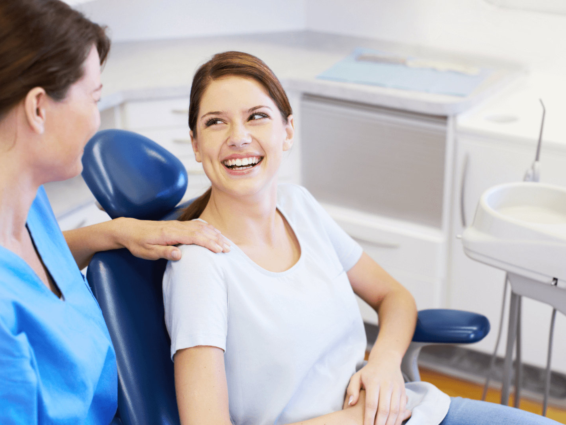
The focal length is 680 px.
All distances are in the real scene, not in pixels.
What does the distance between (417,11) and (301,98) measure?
2.20 feet

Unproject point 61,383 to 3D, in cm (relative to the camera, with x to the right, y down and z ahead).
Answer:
(-31, 24, 95)

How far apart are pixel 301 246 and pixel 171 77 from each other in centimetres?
119

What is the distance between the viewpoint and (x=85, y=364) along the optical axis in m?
0.98

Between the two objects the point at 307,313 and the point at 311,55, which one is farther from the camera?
the point at 311,55

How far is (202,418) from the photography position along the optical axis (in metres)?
1.05

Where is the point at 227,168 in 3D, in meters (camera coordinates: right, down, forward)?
(-0.10, -0.08, 1.21)

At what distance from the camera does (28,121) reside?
33.9 inches

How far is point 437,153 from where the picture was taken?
6.98ft

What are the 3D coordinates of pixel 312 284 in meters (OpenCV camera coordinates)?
(0.05, 0.13, 1.26)

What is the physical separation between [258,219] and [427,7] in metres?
1.65

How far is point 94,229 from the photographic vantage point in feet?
4.02

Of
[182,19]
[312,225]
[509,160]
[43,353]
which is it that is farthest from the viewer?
[182,19]

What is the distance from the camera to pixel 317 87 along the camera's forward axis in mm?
2221

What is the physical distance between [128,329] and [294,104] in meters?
1.34

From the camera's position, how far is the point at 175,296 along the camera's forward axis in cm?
112

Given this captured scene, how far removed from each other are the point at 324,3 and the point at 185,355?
210cm

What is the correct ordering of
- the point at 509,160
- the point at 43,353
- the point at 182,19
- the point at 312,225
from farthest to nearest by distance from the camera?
the point at 182,19
the point at 509,160
the point at 312,225
the point at 43,353

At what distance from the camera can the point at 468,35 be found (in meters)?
2.54

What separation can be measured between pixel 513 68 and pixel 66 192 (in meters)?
1.62

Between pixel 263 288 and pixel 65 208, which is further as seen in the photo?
pixel 65 208

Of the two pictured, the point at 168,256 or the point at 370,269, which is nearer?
the point at 168,256

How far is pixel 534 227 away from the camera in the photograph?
1324 millimetres
